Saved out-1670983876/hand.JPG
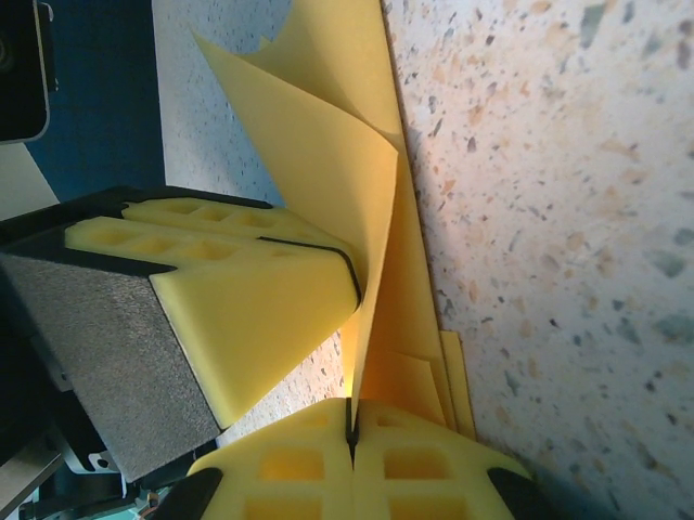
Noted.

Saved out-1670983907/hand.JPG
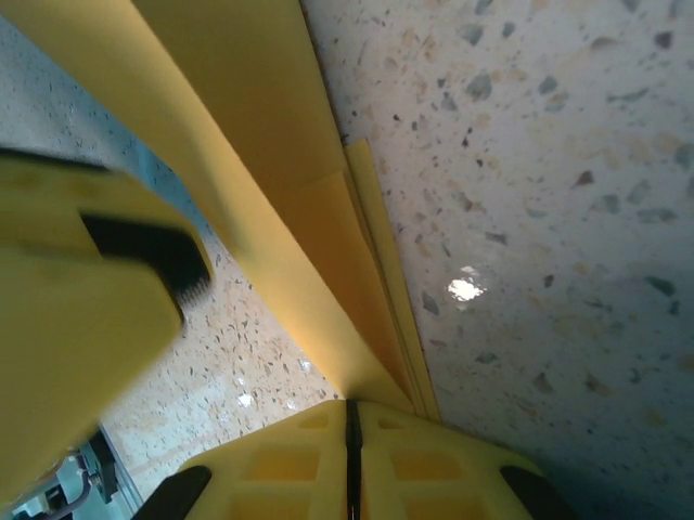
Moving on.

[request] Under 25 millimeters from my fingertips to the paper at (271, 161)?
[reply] No
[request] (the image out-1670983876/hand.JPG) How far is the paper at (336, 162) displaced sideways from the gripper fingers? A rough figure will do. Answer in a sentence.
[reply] The left-right offset of the paper at (336, 162) with respect to the end effector is 4 millimeters to the left.
